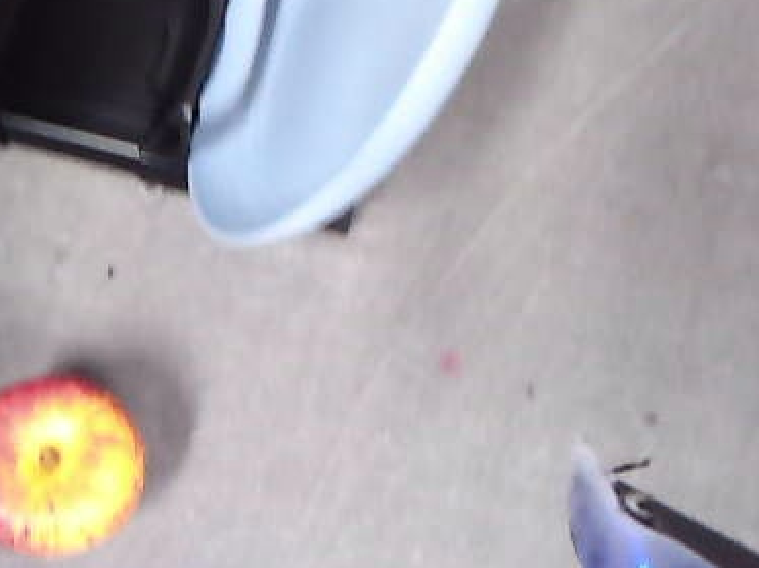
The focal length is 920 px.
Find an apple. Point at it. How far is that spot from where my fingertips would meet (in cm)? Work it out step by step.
Where the fingertips would meet: at (258, 487), depth ≈ 13.4 cm
Apple: at (50, 454), depth ≈ 34.9 cm
Forward = object depth - fingertip depth = 34.9 - 13.4 = 21.5 cm
Right of the fingertips ≈ -7.9 cm
Down from the fingertips ≈ 2.9 cm
Distance = √(forward² + right² + down²) = √(21.5² + (-7.9)² + 2.9²) = 23.1 cm
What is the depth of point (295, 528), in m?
0.401
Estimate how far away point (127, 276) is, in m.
0.422
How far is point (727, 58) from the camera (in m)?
0.436
